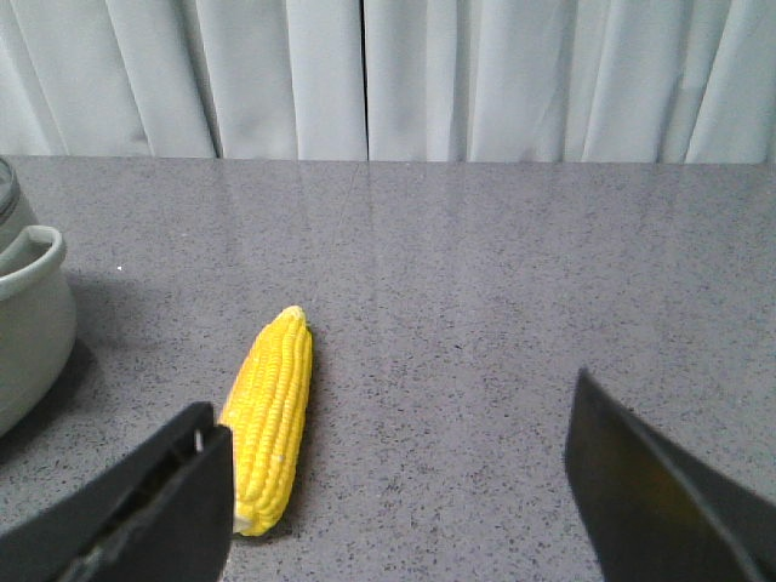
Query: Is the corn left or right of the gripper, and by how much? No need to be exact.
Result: 74 millimetres left
